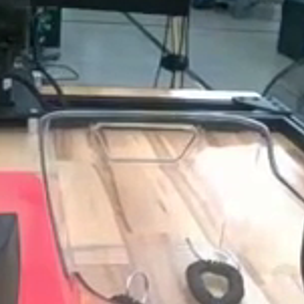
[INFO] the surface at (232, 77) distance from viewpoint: 144 in
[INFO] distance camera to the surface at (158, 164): 27 in
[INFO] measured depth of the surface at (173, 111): 33 in
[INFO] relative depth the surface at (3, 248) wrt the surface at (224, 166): -24 in
